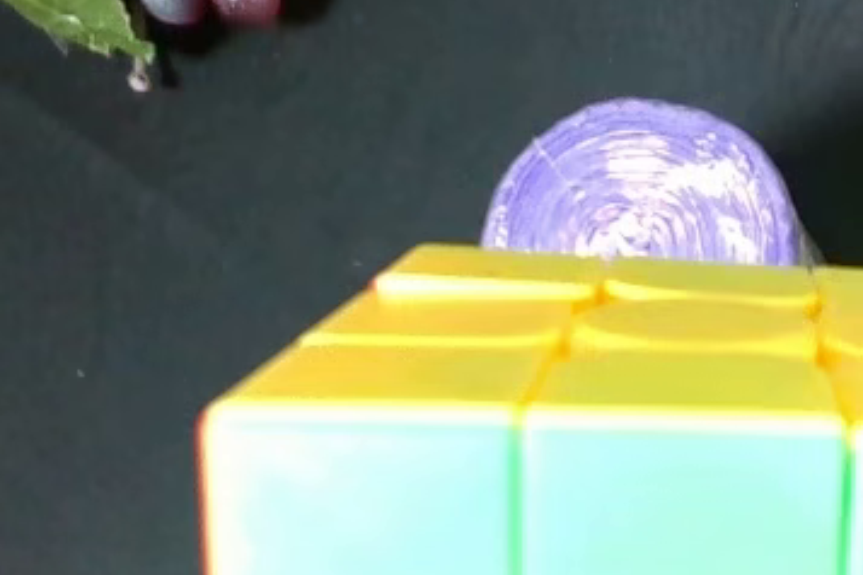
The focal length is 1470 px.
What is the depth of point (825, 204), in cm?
39.0
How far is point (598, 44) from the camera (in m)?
0.407
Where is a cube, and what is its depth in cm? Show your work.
Position in the image: (682, 474)
Opposite edges: (524, 528), (840, 542)
Apparent span = √((840 - 524)² + (542 - 528)²) = 316 px
Actual span ≈ 1.8 cm
Distance = focal length × actual span / apparent span = 1470 × 1.8 / 316 = 8.4 cm
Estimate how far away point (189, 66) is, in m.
0.432
